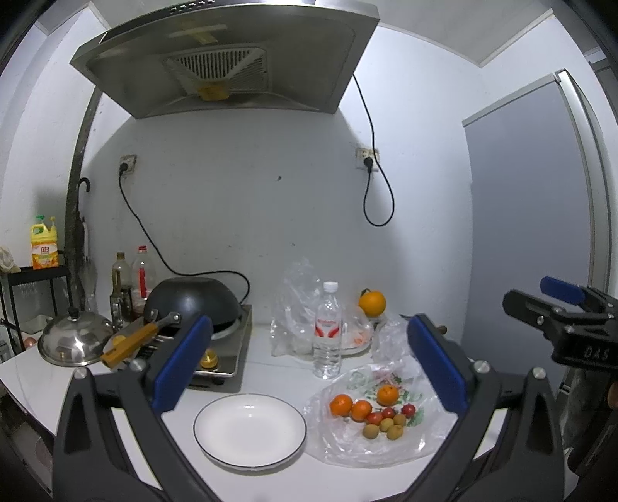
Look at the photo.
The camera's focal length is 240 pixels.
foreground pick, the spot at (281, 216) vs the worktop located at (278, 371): worktop located at (278, 371)
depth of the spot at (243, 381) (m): 0.459
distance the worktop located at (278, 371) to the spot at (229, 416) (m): 0.209
